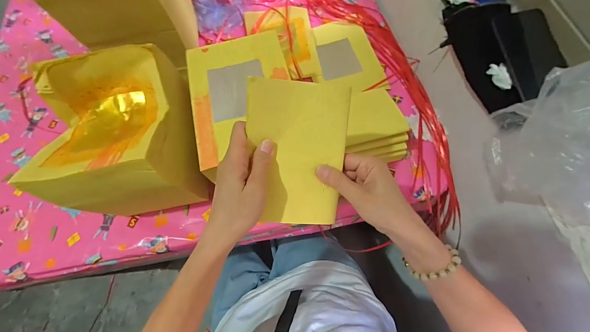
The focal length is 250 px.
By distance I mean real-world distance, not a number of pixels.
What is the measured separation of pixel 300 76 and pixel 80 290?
4.428 feet

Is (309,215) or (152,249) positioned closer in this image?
(309,215)

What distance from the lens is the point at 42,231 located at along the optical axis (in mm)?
466

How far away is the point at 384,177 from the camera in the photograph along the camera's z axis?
0.910 ft

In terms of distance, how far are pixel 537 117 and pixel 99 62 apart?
1.760 ft

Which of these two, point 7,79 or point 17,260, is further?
point 7,79

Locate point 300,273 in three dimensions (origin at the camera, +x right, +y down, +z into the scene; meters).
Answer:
(0.013, 0.245, 0.573)

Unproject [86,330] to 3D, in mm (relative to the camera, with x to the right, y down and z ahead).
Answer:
(-858, 677, 1038)

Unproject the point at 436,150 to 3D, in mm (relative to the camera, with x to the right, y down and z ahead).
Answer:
(278, -30, 493)

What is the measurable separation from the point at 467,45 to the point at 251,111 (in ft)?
1.186

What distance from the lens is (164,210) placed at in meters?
0.477

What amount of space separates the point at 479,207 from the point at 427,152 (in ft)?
0.428

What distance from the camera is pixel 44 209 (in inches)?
18.74

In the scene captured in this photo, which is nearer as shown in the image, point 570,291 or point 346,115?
point 346,115

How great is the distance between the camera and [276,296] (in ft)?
1.794

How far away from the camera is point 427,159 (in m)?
0.495

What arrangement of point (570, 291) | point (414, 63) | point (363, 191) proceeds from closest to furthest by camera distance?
point (363, 191), point (570, 291), point (414, 63)

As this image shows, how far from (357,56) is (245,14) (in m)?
0.301

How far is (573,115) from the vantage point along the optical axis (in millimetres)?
232

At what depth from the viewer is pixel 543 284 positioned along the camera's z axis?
0.357m

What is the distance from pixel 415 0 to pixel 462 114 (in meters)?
0.274

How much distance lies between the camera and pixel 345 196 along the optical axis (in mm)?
281

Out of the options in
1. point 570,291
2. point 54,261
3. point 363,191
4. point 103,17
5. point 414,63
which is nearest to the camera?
point 363,191
